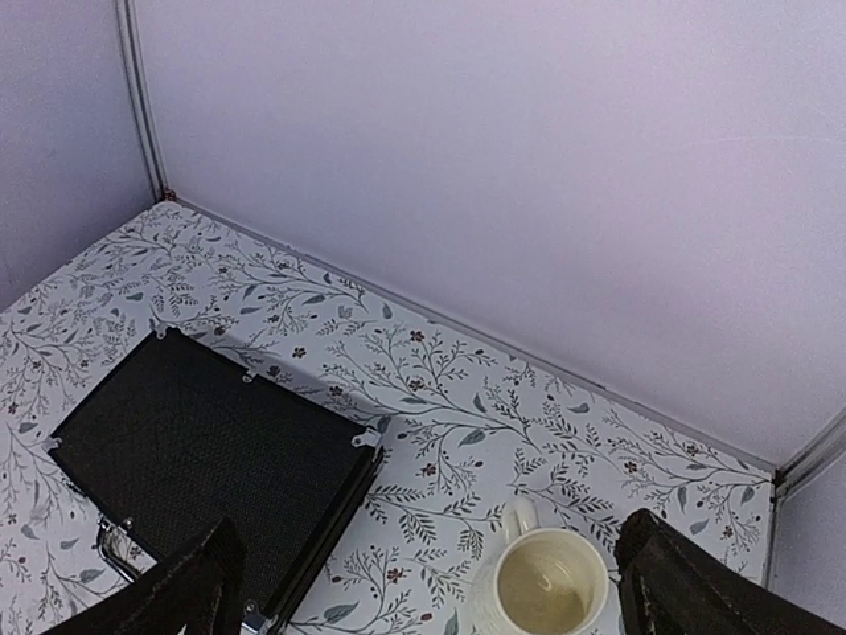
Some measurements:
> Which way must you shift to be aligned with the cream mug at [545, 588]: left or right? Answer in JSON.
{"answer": "right"}
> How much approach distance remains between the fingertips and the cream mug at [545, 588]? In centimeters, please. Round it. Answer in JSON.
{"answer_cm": 14}
